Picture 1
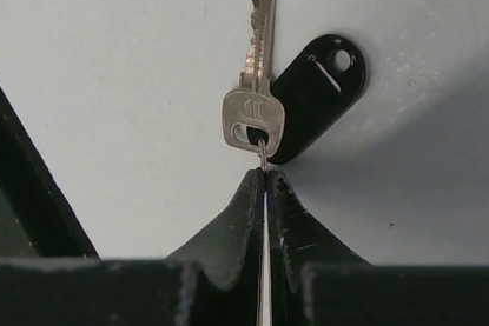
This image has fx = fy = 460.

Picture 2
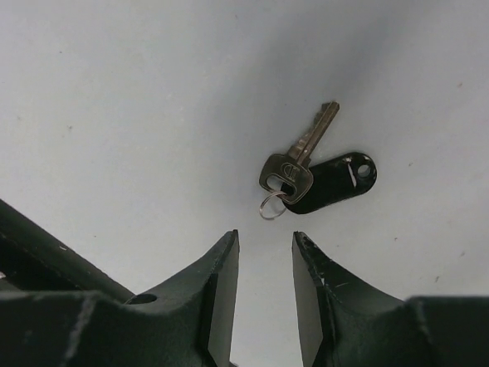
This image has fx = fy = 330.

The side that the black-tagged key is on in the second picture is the right.
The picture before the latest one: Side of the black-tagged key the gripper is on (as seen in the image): left
